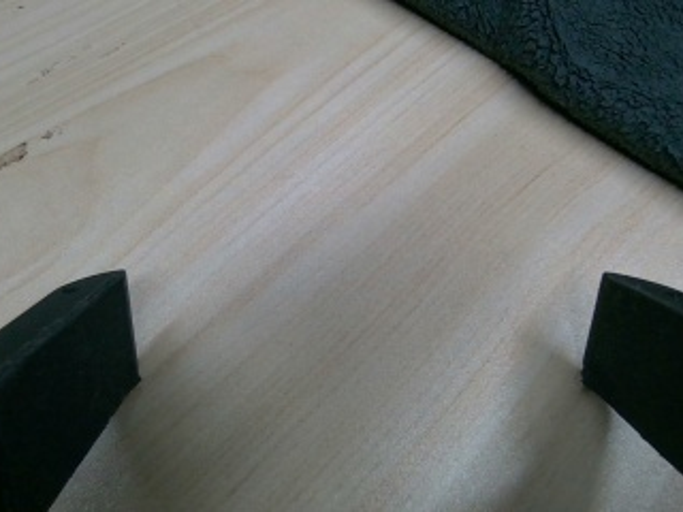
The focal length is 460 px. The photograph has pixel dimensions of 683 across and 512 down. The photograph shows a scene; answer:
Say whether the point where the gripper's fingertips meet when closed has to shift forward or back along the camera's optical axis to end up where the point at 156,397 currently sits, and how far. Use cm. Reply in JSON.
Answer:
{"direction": "back", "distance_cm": 2.0}

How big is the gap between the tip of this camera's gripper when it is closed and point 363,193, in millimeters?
24

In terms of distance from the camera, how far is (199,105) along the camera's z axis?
129 millimetres

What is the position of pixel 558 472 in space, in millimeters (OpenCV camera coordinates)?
(42, 42, 92)

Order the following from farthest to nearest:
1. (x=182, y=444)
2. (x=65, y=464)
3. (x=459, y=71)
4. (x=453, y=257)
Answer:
(x=459, y=71) → (x=453, y=257) → (x=182, y=444) → (x=65, y=464)

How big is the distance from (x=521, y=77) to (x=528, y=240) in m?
0.055

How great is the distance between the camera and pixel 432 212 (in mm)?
117

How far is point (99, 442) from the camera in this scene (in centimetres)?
8.9

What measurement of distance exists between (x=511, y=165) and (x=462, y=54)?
42mm

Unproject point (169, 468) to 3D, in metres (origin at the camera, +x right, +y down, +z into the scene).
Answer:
(-0.034, 0.041, 0.088)

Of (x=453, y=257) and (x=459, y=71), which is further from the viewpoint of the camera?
(x=459, y=71)

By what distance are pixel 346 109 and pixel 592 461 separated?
102 mm

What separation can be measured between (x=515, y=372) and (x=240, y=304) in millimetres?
62

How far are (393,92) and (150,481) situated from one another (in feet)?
0.376

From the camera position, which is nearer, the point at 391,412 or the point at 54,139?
the point at 391,412

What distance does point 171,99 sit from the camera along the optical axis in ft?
0.425

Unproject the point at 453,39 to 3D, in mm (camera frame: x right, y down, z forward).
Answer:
(35, -68, 146)

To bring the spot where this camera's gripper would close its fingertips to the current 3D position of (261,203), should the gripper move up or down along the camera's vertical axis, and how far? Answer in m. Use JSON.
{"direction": "up", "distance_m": 0.021}

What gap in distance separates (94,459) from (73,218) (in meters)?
0.057

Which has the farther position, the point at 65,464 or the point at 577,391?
the point at 577,391

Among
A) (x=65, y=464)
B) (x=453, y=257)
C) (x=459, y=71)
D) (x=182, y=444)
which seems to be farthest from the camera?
(x=459, y=71)

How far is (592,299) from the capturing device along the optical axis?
10.9cm

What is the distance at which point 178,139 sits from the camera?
0.123m

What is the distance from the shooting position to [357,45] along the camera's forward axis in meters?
0.143

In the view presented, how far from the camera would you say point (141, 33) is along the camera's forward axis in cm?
14.1

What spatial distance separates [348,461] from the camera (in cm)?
9.1

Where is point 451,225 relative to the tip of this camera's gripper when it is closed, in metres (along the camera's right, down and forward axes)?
(0.023, -0.015, 0.002)
